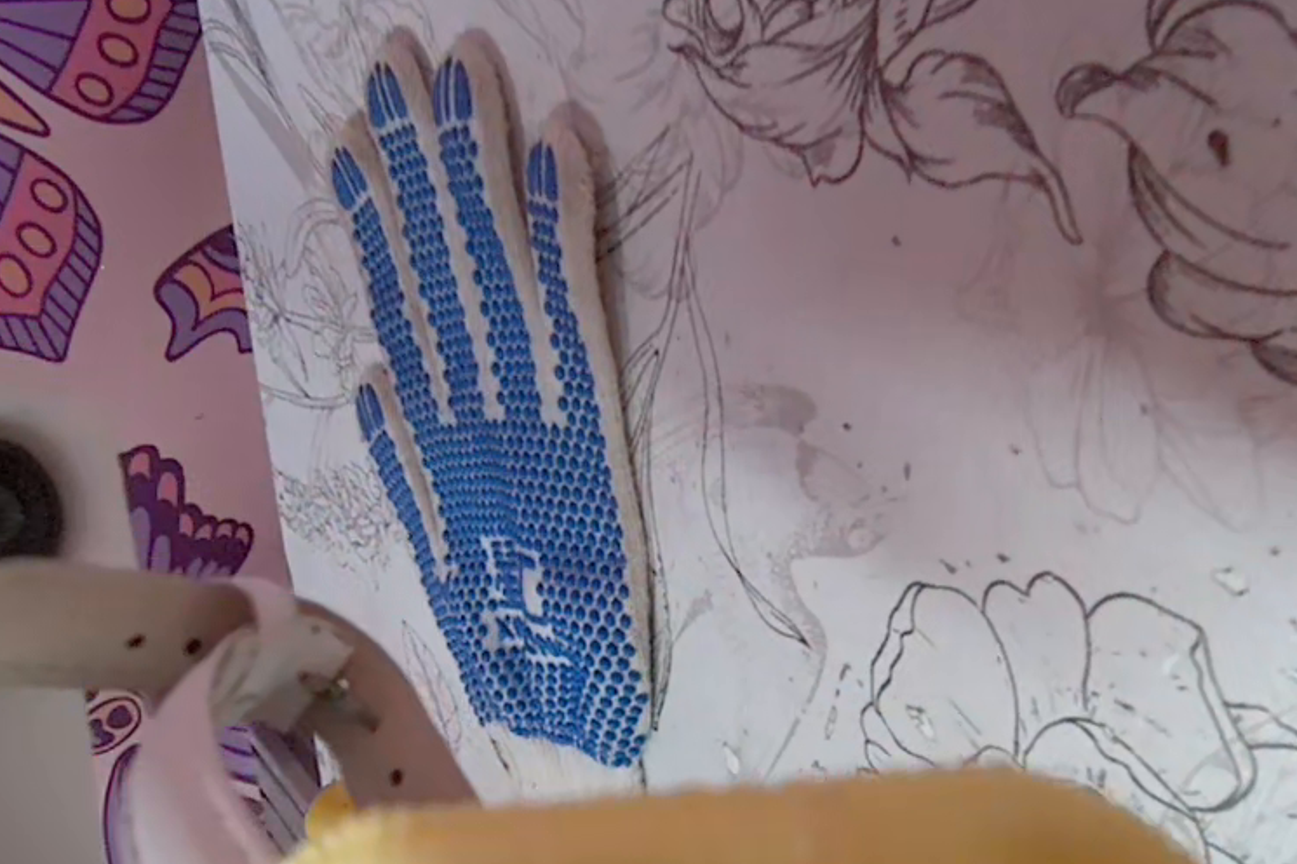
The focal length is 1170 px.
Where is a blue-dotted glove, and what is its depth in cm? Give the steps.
Pixel: (490, 385)
Endpoints: (440, 67), (538, 738)
Apparent size = √((538 - 440)² + (738 - 67)²) = 678 px
Real size ≈ 16.4 cm
Distance = focal length × real size / apparent size = 1170 × 16.4 / 678 = 28.3 cm
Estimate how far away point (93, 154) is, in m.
0.451
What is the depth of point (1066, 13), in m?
0.158
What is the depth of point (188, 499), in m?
0.538
